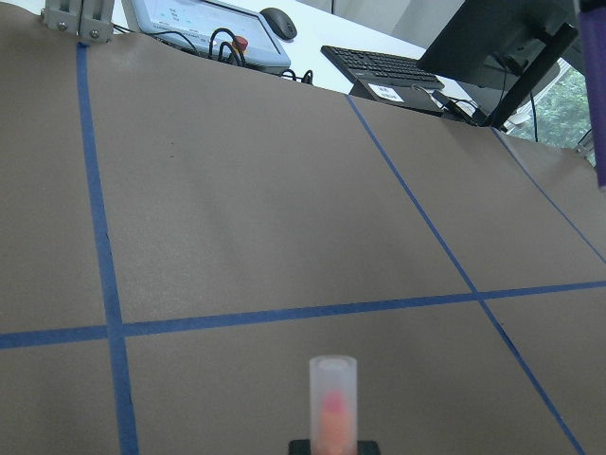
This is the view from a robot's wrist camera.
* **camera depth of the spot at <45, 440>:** 23.6 centimetres
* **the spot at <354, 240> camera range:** 47.5 centimetres
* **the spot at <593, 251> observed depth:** 75.3 centimetres
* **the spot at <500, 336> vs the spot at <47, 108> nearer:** the spot at <47, 108>
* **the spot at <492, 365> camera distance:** 44.0 centimetres
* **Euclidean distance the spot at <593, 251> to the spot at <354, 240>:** 52.4 centimetres
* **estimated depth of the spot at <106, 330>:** 29.1 centimetres
